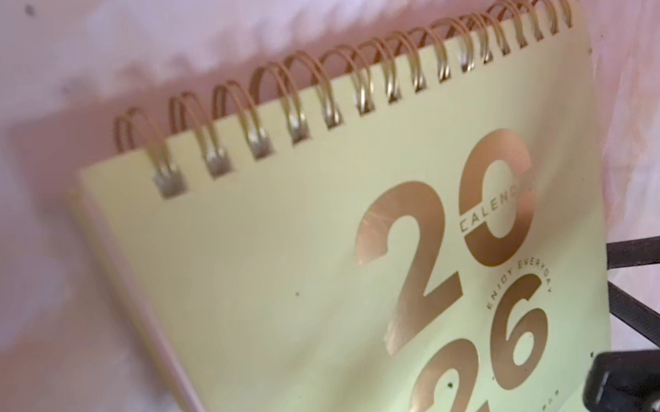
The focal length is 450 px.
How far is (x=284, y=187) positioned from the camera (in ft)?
0.288

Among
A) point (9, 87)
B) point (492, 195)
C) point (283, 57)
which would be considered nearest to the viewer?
point (9, 87)

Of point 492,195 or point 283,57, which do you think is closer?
point 283,57

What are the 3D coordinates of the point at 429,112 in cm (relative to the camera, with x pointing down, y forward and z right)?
(-2.0, 10.6, 2.4)

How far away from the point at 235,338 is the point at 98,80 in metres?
0.046

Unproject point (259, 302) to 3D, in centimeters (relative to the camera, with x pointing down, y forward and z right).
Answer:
(1.7, 8.5, -1.3)

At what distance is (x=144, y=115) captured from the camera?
85 mm

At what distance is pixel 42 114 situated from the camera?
0.080m

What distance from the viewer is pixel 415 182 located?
10.5cm

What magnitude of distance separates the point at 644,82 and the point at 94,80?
0.753ft

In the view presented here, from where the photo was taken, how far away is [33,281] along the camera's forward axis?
0.080 metres

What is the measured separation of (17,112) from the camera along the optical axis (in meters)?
0.078

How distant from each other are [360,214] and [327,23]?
0.132 ft

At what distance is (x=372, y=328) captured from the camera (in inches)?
3.96

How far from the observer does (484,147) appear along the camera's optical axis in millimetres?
119

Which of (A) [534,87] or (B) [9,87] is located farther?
(A) [534,87]

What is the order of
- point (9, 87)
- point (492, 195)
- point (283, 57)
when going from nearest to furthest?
point (9, 87)
point (283, 57)
point (492, 195)

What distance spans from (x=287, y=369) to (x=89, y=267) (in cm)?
3.8

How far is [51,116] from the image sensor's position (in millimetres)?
80

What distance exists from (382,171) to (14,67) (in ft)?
0.206

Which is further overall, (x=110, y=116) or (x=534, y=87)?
(x=534, y=87)

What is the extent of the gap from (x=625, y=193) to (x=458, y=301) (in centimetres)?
14.5

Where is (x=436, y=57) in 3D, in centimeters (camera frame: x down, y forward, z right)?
(-3.2, 10.7, 2.6)
